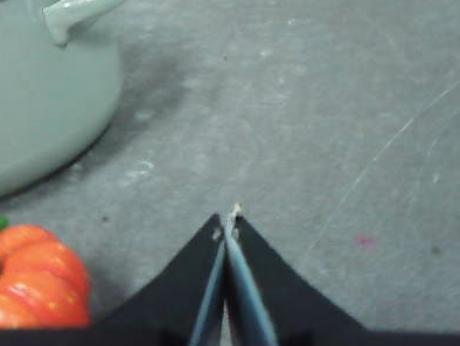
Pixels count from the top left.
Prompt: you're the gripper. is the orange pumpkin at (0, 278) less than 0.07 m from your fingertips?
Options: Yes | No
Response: No

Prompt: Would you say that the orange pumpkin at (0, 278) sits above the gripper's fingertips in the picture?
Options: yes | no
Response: no

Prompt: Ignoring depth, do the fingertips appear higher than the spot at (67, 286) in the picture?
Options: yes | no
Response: yes

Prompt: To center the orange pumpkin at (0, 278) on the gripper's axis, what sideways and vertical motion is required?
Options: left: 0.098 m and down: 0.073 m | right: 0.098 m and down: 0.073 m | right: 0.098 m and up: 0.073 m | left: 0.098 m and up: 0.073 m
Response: left: 0.098 m and down: 0.073 m

